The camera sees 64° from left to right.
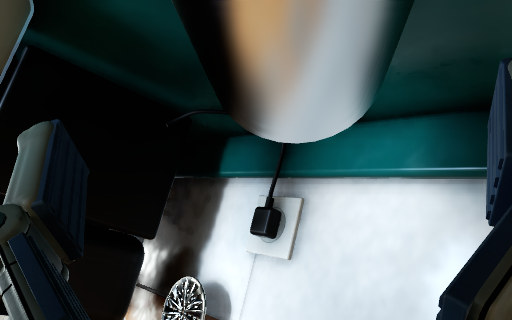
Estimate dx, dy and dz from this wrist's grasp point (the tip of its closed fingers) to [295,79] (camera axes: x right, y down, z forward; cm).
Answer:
(1.5, -2.5, 6.3)

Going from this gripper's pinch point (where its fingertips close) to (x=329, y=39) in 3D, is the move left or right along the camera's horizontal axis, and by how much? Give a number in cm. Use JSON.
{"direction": "right", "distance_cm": 2.5}

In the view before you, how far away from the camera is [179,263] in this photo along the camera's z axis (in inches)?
27.41

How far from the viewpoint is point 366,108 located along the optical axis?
26.8 cm

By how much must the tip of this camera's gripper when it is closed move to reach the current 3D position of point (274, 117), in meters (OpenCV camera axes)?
(0.007, -0.013, 0.110)

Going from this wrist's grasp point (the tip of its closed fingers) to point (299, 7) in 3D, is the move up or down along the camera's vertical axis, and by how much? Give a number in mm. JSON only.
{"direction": "up", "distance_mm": 41}

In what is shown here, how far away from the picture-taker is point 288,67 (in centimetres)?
17.9

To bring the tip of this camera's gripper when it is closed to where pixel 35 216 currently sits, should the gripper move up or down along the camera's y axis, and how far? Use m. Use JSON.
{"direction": "down", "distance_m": 0.025}

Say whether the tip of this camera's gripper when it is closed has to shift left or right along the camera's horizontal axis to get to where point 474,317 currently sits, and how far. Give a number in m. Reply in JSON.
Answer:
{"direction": "right", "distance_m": 0.029}

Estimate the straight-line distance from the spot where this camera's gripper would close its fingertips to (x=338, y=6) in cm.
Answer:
5.2

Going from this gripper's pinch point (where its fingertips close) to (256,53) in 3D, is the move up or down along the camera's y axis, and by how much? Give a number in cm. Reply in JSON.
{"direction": "up", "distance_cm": 3.3}

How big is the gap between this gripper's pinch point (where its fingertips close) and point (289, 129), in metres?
0.13

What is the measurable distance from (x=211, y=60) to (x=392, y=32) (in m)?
0.09

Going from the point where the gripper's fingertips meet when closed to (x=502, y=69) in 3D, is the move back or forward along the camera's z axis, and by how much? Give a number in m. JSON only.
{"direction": "back", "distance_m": 0.019}

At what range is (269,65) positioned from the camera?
0.18 m

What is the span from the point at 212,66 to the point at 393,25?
89 millimetres

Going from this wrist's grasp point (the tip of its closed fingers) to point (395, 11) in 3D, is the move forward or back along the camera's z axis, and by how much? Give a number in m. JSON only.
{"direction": "forward", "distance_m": 0.042}

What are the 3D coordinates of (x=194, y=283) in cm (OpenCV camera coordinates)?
(-8.7, 17.5, 58.3)

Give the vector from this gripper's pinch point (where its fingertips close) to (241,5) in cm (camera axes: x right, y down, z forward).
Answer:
(-0.9, -4.2, 1.7)

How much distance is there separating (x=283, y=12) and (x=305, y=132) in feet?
0.40
